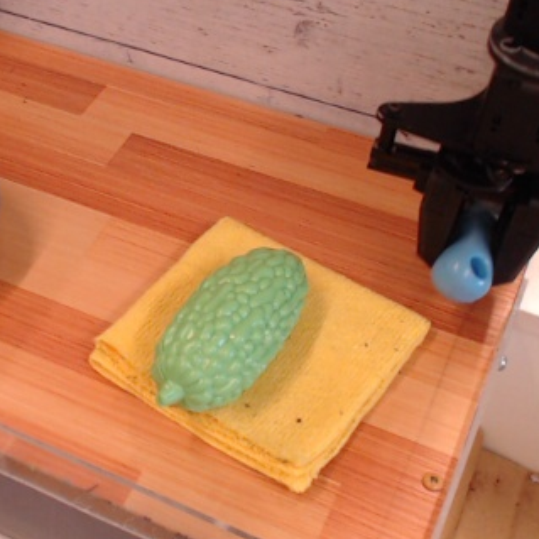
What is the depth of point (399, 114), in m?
0.409
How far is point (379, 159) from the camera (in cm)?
42.4
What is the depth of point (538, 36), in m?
0.356
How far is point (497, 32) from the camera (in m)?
0.371
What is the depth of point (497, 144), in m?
0.390
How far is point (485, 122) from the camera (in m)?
0.385
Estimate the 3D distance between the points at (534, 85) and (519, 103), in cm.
1.0
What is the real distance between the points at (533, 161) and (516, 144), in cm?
1.0
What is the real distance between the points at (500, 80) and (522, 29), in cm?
2.0
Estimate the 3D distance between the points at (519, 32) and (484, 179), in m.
0.069
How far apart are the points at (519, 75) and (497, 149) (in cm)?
4.0
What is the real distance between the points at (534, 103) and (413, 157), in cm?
5.8
